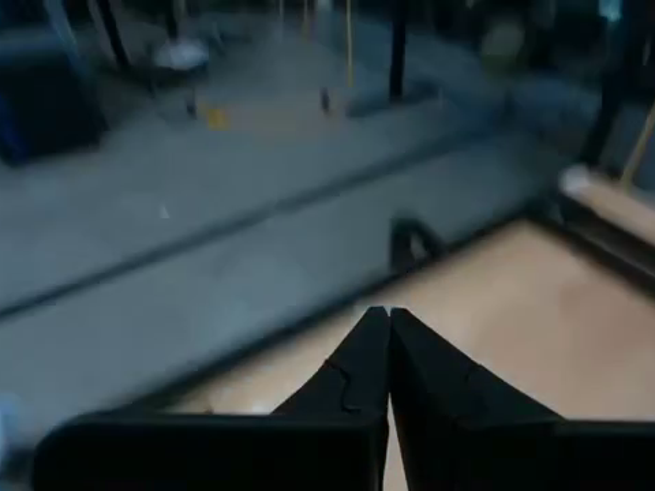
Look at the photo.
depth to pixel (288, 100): 293cm
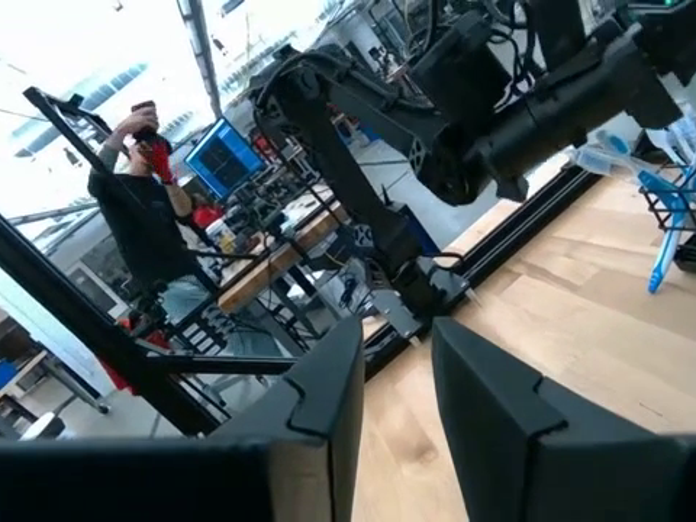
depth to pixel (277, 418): 6cm
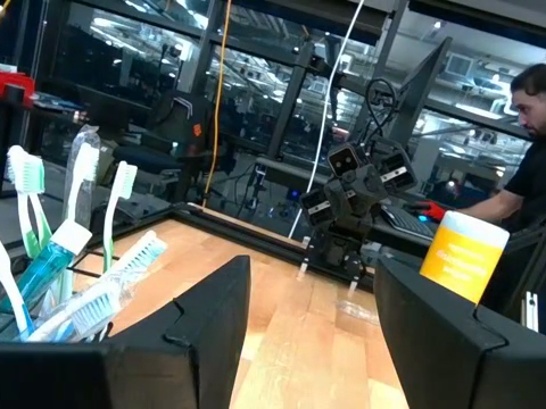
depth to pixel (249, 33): 358cm
